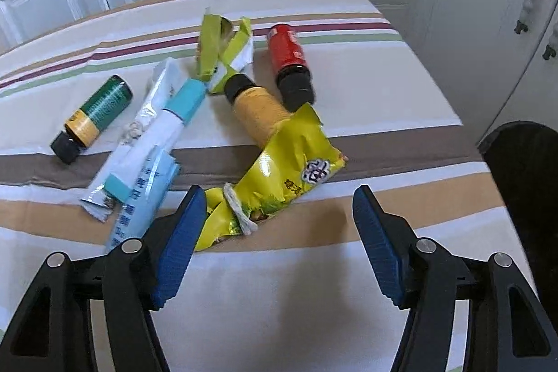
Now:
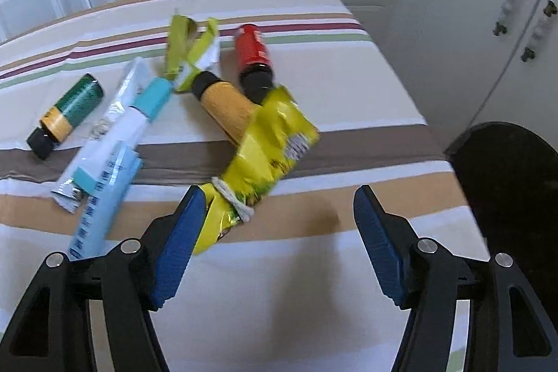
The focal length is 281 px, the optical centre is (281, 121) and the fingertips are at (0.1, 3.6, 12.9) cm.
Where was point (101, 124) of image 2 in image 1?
[133, 128]
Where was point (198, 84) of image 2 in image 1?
[230, 87]
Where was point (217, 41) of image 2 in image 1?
[251, 41]
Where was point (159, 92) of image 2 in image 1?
[192, 94]
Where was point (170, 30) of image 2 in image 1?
[201, 29]
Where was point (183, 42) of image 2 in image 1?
[217, 42]
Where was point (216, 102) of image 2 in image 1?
[247, 108]
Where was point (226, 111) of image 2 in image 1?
[258, 118]
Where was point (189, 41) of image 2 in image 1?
[223, 41]
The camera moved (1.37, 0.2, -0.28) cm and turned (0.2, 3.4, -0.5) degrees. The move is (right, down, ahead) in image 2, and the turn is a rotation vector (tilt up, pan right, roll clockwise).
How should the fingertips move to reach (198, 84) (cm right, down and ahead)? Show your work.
In image 1: (230, 87)
Lens distortion: too large to triangulate
Depth ≈ 16.1 cm
Right of the camera ≈ -5.0 cm
Down from the camera ≈ -2.2 cm
Offset = (right, down, depth) − fingertips = (-5.0, -2.2, 16.1) − (0.1, 3.6, 12.9) = (-5.1, -5.8, 3.2) cm
Would the fingertips close on that exact spot? no
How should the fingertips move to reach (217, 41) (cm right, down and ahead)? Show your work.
In image 1: (251, 41)
Lens distortion: too large to triangulate
Depth ≈ 19.9 cm
Right of the camera ≈ -4.8 cm
Down from the camera ≈ -5.9 cm
Offset = (right, down, depth) − fingertips = (-4.8, -5.9, 19.9) − (0.1, 3.6, 12.9) = (-4.9, -9.5, 7.0) cm
Would the fingertips close on that exact spot? no
